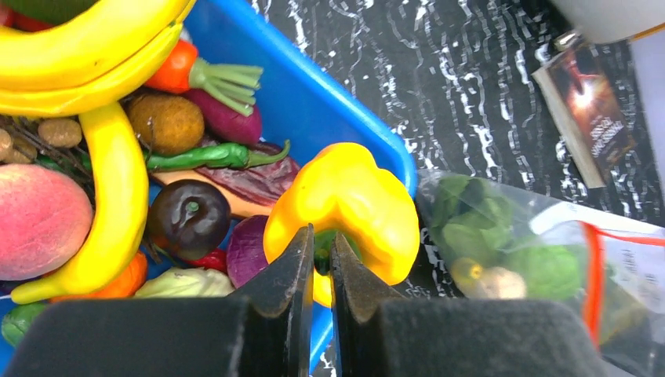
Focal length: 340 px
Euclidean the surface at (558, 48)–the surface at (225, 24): 0.53 metres
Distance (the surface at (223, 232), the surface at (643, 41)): 0.82 metres
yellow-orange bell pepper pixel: (353, 200)
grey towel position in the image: no grey towel visible
